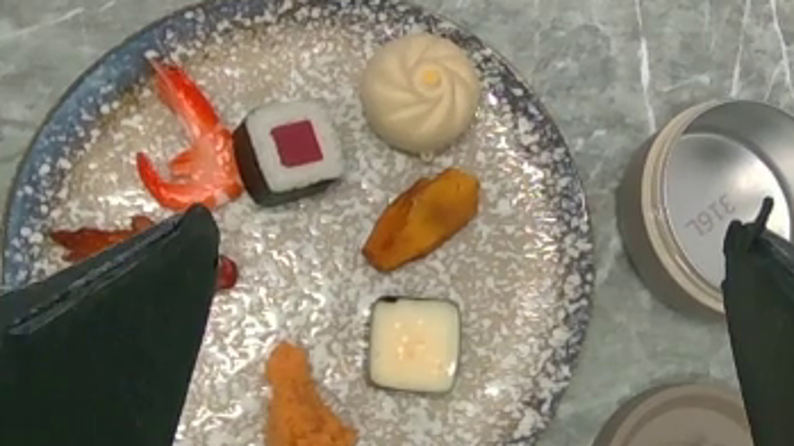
> I need to center on the white dumpling. Shift left or right?
left
> Distance the end effector must still advance to draw even with the white dumpling (centimetres)? A rough figure will do. Just the number.
21
> how far do I still have to push forward to be even with the speckled plate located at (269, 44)
Give it in centimetres. A rough figure will do. Just the number.
24
